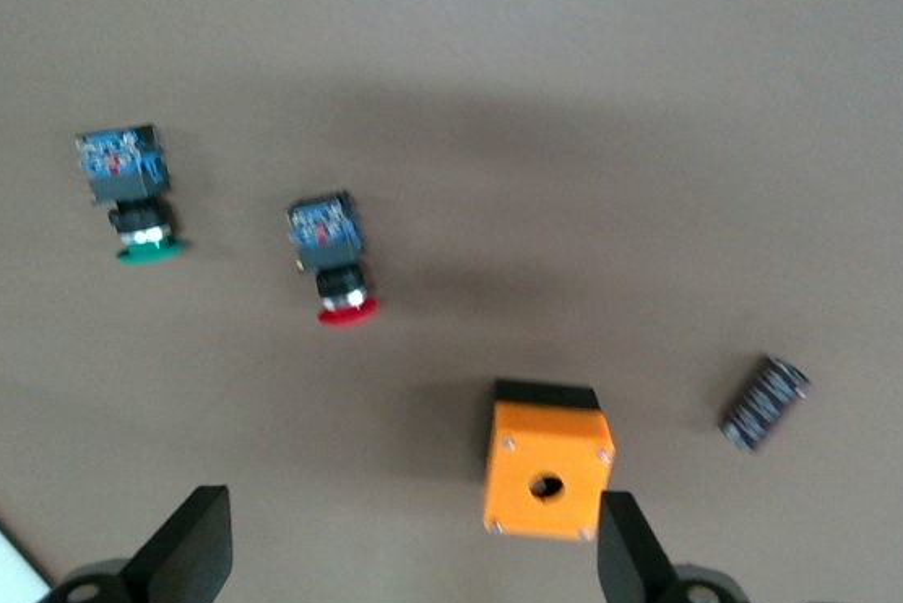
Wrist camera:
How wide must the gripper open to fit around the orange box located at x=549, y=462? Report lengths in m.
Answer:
0.077 m.
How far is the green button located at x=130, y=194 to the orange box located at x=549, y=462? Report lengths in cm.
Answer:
29.4 cm.
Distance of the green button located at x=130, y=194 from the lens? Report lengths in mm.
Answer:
357 mm.
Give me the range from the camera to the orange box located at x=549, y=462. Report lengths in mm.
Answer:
389 mm.
